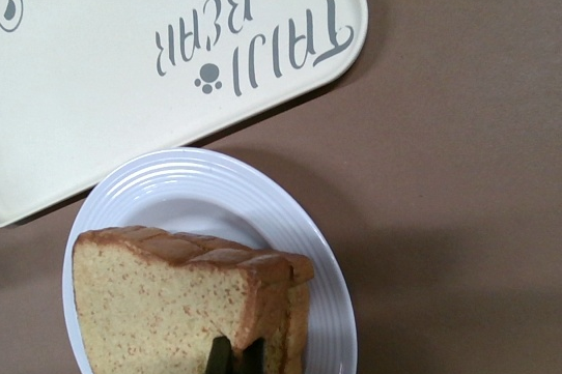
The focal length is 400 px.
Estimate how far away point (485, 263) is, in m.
0.21
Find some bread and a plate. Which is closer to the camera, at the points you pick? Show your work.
Bread: at (158, 291), depth: about 16.4 cm
Plate: at (184, 190), depth: about 25.0 cm
Comparison: 16.4 < 25.0
Closer: bread
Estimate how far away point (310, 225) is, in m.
0.21
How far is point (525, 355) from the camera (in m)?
0.20
